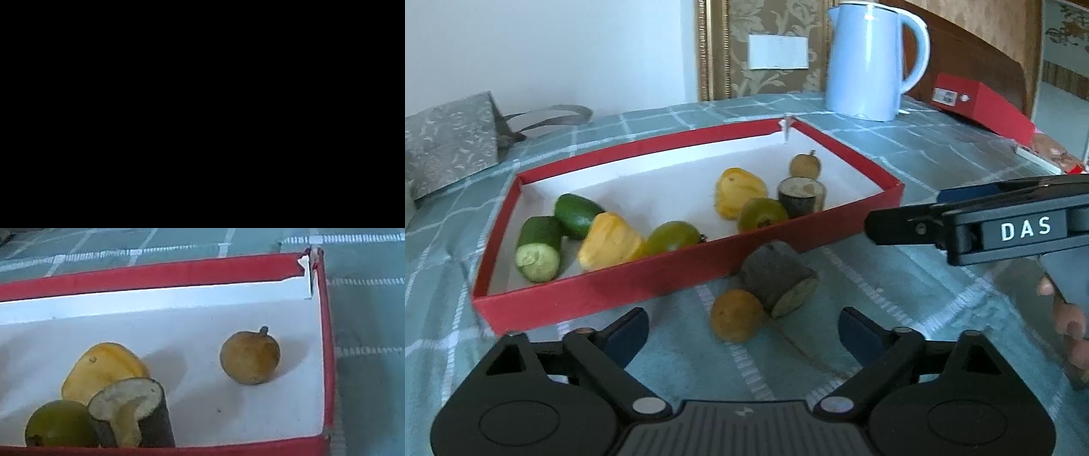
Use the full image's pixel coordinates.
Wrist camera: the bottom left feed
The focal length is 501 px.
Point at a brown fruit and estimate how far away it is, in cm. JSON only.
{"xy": [249, 357], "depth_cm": 26.0}
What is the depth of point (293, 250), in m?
0.45
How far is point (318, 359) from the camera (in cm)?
28.1
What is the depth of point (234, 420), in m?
0.25
